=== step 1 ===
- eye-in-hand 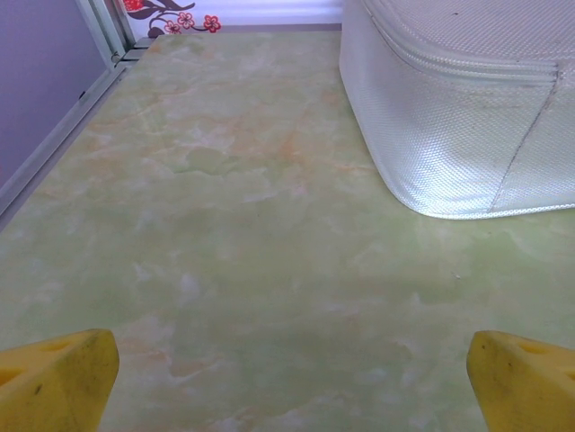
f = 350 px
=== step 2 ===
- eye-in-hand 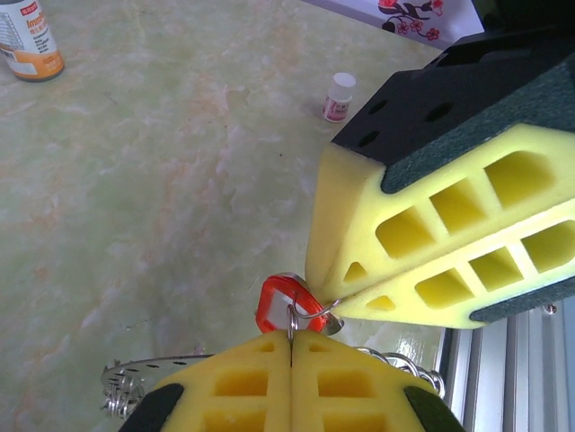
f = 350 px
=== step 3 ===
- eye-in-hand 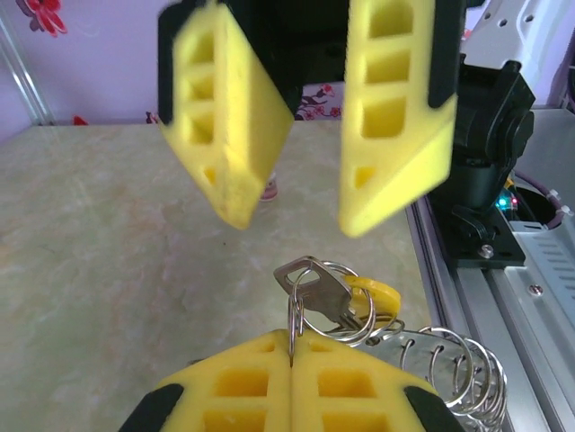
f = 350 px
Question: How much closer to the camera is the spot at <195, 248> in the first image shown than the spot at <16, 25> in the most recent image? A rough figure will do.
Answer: 46 cm.

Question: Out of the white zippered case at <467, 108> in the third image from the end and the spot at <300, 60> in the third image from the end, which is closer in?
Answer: The white zippered case at <467, 108> in the third image from the end.

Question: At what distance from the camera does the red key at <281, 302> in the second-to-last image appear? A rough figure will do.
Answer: 10 cm.

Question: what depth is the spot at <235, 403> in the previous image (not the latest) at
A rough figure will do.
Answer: 6 cm.

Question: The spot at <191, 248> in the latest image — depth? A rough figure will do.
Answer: 38 cm.

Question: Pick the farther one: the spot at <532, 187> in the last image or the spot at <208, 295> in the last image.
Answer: The spot at <532, 187> in the last image.

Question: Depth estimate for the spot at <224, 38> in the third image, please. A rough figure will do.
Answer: 10 cm.

